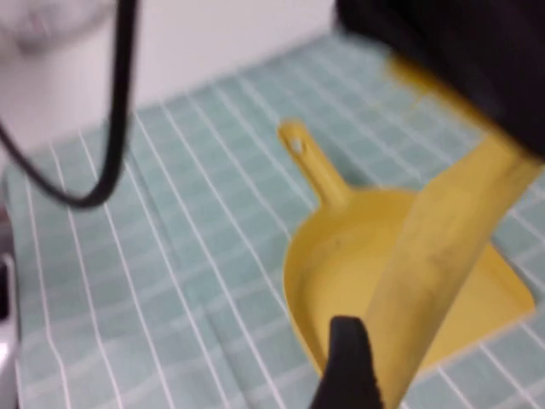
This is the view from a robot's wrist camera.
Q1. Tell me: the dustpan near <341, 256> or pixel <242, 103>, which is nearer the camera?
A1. the dustpan near <341, 256>

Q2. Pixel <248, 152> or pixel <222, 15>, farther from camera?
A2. pixel <222, 15>

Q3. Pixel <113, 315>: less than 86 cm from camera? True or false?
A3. true

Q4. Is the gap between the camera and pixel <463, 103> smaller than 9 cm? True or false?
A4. false

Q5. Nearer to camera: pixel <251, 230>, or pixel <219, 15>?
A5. pixel <251, 230>

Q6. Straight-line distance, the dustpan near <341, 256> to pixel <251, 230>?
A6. 9.3 cm

